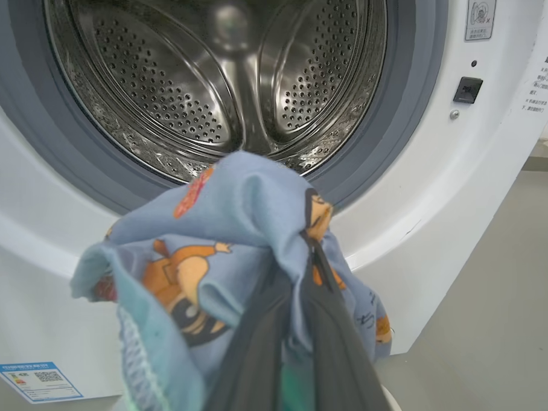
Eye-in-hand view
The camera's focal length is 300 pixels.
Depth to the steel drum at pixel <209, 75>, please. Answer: The camera is 508mm from the steel drum at pixel <209, 75>.
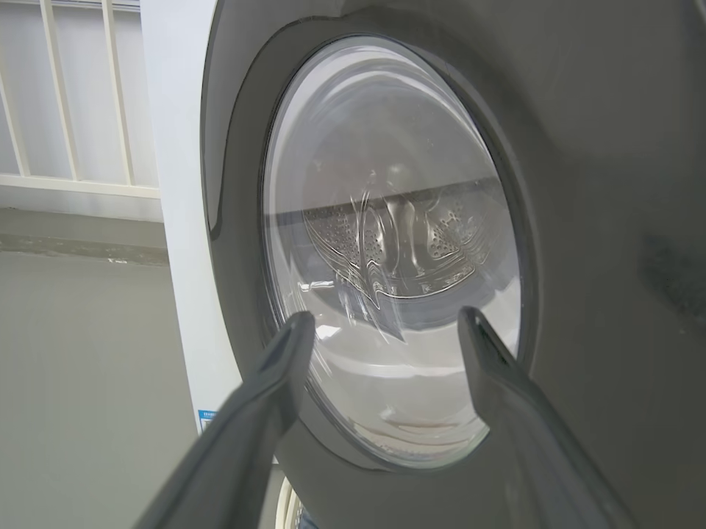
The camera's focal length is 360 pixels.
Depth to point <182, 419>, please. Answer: The camera is 695mm from point <182, 419>.
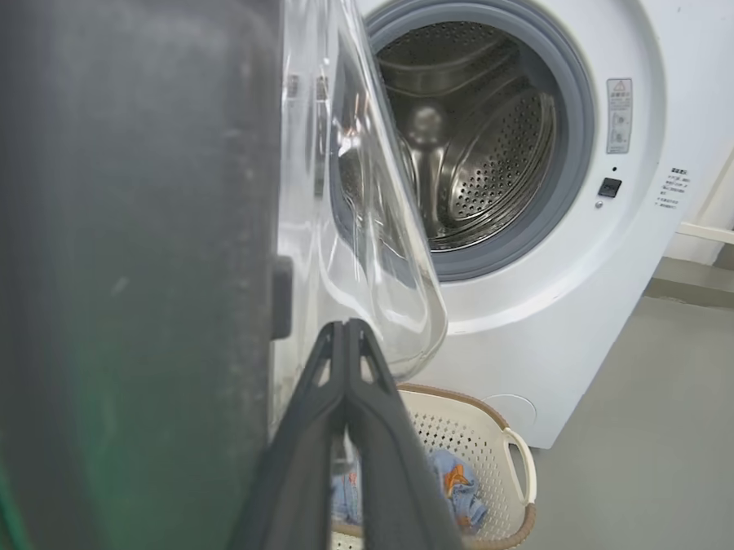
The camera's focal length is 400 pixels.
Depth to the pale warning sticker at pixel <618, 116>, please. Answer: The camera is 431mm from the pale warning sticker at pixel <618, 116>.
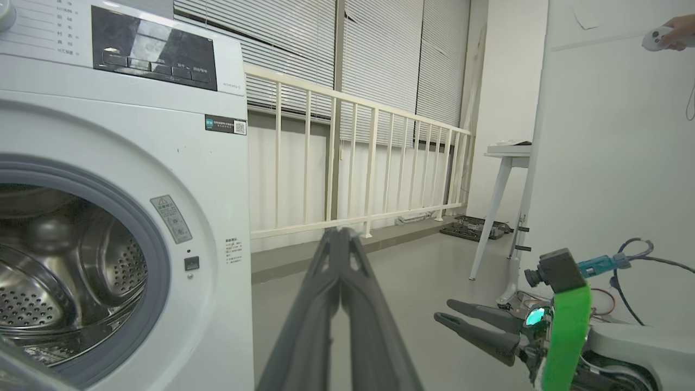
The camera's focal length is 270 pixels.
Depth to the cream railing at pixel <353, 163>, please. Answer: The camera is 1707mm from the cream railing at pixel <353, 163>.
